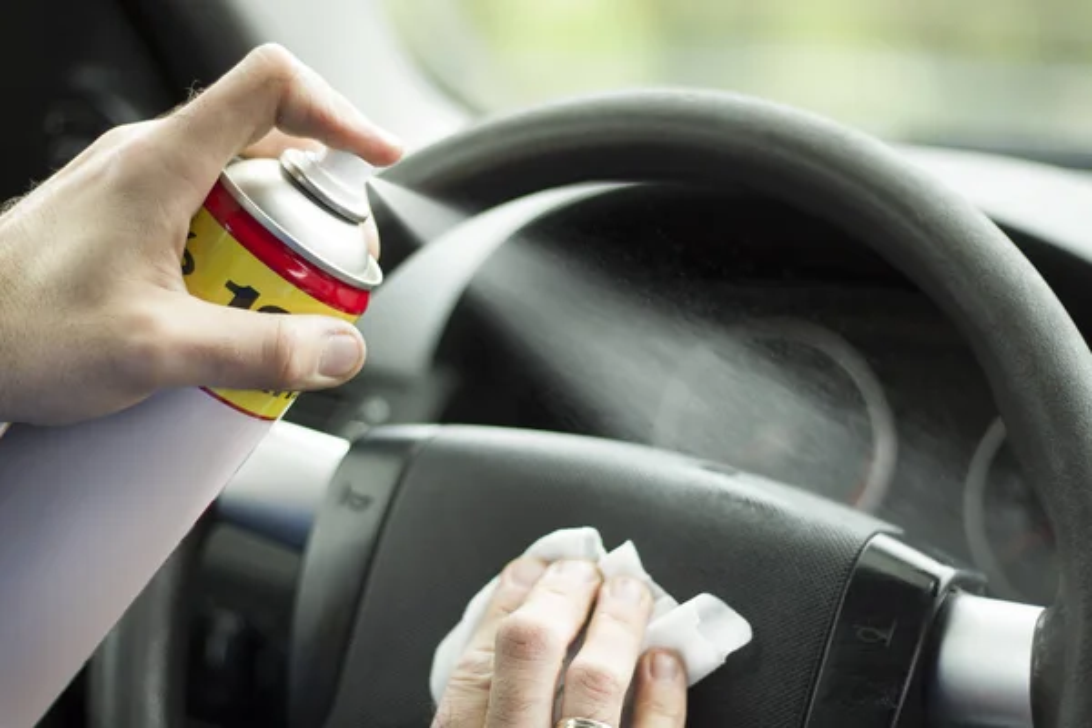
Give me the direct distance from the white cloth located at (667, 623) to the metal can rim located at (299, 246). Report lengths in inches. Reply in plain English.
Taking depth into account, the white cloth located at (667, 623) and the metal can rim located at (299, 246) are 8.0 inches apart.
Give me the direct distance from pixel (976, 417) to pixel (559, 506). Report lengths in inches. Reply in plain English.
Taking depth into account, pixel (976, 417) and pixel (559, 506) are 11.2 inches apart.
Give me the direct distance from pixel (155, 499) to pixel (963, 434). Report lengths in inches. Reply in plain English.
Taking depth into account, pixel (155, 499) and pixel (963, 434) are 18.7 inches apart.
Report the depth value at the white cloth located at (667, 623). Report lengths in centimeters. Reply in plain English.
The white cloth located at (667, 623) appears at a camera distance of 83.9 centimeters.
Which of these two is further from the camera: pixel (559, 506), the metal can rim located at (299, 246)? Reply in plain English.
Comparing how far pixel (559, 506) and the metal can rim located at (299, 246) are from the camera, the farther is pixel (559, 506).
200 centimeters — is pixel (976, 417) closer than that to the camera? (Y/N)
Y
